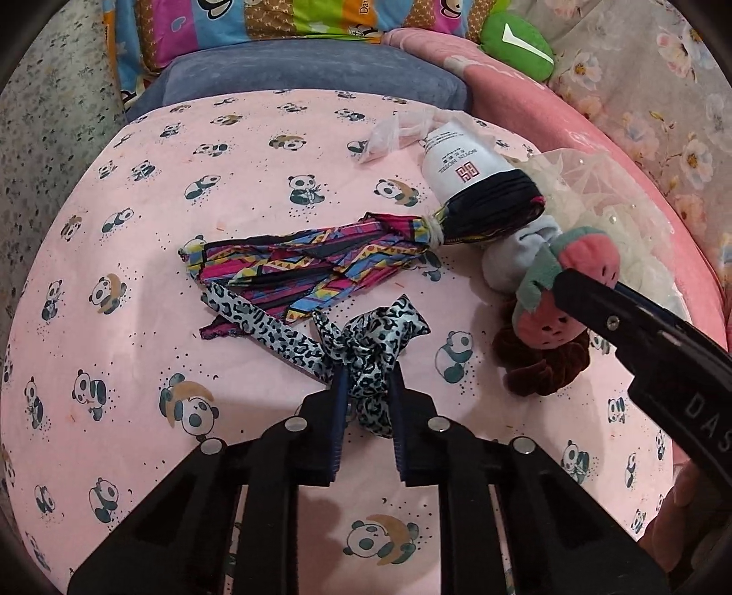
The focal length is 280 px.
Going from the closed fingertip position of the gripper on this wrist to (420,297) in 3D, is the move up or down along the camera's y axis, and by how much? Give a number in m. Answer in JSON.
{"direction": "up", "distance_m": 0.035}

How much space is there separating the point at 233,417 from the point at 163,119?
37.6 centimetres

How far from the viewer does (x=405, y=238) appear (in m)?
0.161

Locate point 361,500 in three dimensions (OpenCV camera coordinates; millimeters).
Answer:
(-3, 96, 108)

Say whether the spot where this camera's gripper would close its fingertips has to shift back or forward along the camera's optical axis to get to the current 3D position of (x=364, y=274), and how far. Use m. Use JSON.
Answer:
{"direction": "forward", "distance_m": 0.021}

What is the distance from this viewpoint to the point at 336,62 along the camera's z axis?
443mm

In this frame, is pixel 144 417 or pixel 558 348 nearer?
pixel 144 417

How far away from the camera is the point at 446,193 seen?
0.681 feet

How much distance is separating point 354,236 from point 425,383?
0.089 meters

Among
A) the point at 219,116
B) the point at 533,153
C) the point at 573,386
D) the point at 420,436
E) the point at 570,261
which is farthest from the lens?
the point at 533,153

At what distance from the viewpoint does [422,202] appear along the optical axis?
0.694 feet

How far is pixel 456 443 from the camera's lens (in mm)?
68

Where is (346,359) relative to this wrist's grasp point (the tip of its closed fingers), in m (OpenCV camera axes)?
(-0.009, -0.008, -0.009)

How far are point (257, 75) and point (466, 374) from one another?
0.527 m

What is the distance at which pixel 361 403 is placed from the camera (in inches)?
4.63

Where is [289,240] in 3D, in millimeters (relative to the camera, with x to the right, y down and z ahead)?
(-42, -31, 148)

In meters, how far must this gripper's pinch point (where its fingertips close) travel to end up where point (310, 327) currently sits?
0.038

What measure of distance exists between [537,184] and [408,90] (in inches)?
19.79

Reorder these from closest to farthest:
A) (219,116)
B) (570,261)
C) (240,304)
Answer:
(570,261), (240,304), (219,116)

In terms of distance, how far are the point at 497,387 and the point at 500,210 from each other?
0.103 meters

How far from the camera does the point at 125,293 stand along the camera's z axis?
131 mm

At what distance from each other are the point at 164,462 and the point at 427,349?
156mm

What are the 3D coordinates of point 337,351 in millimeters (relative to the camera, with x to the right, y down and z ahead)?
(-13, 24, 125)

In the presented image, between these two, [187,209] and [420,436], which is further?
[187,209]

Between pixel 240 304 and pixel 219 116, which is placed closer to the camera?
pixel 240 304

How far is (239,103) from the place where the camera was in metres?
0.269

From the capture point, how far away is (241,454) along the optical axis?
69 millimetres
